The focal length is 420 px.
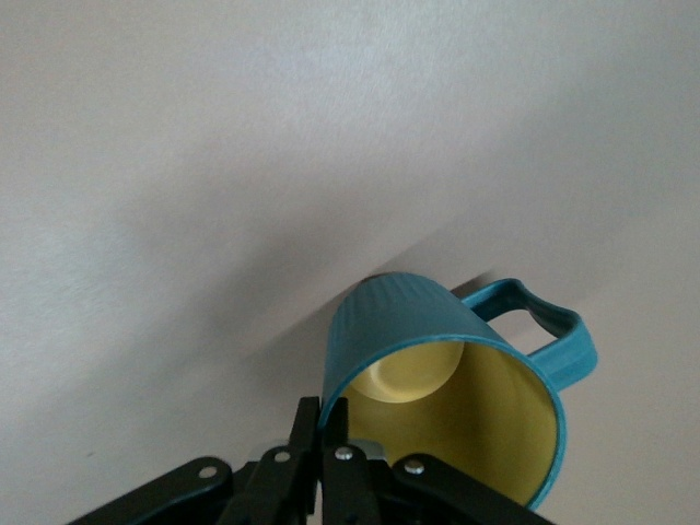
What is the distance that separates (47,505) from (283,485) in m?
0.261

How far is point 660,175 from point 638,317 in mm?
85

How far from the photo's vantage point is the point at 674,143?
0.223 metres

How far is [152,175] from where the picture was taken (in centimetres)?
21.1

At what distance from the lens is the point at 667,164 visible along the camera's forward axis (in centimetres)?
22.6

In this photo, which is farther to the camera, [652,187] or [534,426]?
[652,187]

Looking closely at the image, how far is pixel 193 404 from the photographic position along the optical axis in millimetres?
252

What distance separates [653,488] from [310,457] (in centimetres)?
30.1

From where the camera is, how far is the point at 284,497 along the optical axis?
0.317 feet

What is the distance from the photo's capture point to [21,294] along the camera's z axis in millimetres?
225

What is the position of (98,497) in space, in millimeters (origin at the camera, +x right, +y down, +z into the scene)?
(-162, 149, 268)

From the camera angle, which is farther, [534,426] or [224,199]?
[224,199]

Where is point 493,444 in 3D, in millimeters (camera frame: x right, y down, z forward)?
(59, 76, 177)

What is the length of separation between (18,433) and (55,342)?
68 mm

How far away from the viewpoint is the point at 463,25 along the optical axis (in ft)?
0.653

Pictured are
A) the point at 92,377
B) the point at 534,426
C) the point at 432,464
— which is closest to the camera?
the point at 432,464

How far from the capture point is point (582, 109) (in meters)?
0.215

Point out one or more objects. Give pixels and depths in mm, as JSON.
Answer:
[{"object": "cup", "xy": [448, 383], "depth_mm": 228}]
